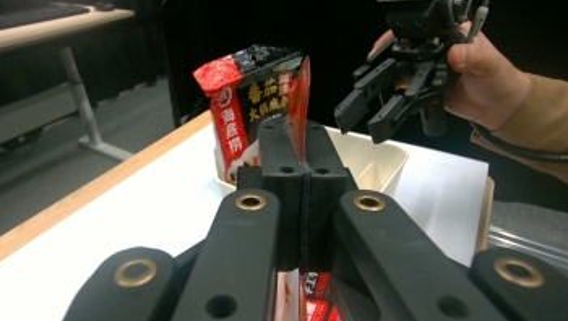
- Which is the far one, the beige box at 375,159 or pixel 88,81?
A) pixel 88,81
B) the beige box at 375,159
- A
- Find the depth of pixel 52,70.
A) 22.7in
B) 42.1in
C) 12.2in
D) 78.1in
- D
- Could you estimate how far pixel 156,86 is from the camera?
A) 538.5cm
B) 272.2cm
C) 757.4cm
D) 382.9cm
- B
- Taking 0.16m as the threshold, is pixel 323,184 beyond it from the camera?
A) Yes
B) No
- B
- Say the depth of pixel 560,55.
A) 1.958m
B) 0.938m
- B
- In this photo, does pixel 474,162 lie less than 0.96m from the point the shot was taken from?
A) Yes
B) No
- A
